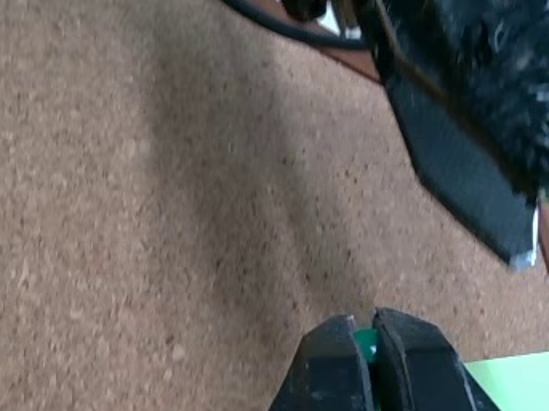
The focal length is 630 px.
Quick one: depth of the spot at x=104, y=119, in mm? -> ~190 millimetres
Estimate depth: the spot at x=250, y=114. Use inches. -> ~9.1 inches
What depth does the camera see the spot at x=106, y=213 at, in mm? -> ~171 millimetres
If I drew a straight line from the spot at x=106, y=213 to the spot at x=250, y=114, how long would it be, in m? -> ~0.078 metres
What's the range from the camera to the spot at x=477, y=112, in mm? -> ~91 millimetres
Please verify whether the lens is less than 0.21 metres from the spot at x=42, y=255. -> yep
